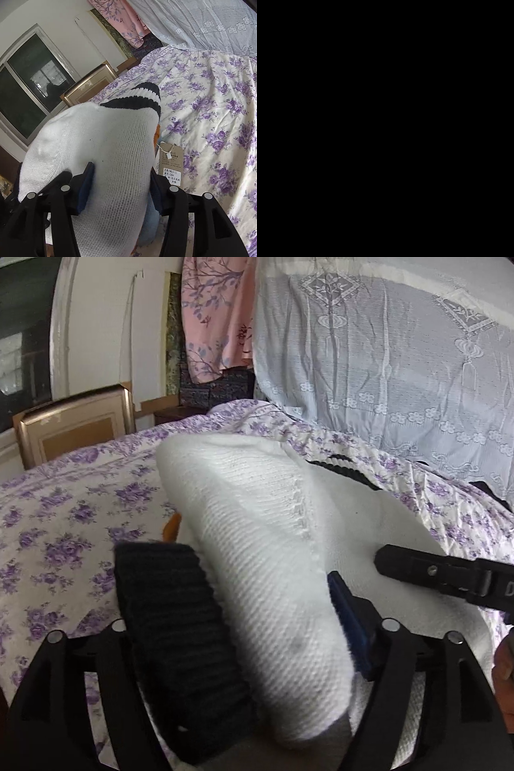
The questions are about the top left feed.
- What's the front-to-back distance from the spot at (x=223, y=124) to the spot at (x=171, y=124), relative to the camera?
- 83 millimetres
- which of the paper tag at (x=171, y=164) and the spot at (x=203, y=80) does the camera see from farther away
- the spot at (x=203, y=80)
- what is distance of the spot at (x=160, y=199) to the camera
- 72 millimetres
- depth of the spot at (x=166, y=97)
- 375 millimetres
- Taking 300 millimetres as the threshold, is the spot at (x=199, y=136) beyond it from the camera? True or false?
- false
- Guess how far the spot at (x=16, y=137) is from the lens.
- 967 millimetres
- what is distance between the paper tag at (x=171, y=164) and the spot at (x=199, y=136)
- 83 millimetres
